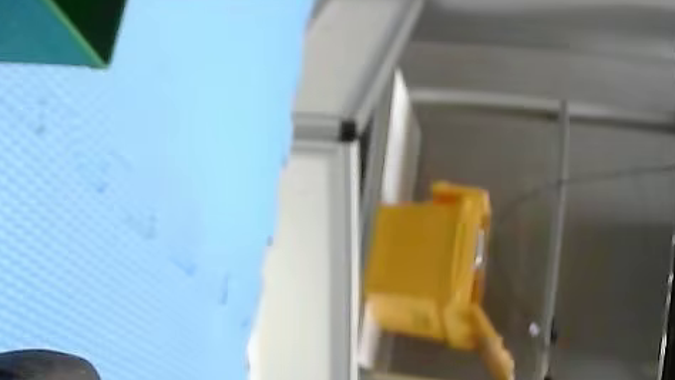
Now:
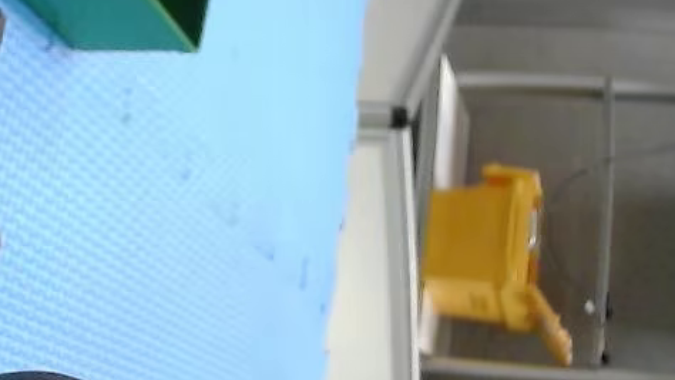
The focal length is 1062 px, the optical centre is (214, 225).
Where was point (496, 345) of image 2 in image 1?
[437, 363]
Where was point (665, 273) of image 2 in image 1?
[614, 299]
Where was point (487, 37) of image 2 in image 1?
[444, 54]
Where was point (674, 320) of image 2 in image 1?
[621, 347]
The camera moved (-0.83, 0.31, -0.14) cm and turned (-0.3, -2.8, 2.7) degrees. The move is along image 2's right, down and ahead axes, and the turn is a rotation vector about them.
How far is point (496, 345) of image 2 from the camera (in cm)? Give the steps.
In image 1: (437, 363)
Lens distortion: too large to triangulate
Depth by eye: about 211.6 cm
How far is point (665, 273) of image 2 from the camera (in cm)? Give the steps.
In image 1: (614, 299)
Lens distortion: too large to triangulate
Depth by eye: about 206.7 cm
